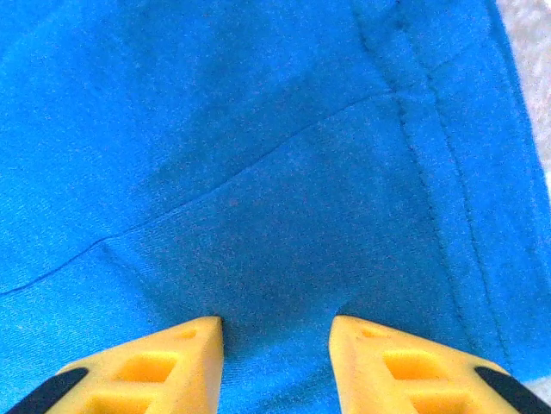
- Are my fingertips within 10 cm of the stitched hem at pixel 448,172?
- yep
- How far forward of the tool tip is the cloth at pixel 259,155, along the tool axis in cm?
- about 0.7 cm
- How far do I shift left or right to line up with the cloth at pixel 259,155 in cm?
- 0.5 cm to the left
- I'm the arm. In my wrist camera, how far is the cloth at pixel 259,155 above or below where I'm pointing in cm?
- 4.8 cm up
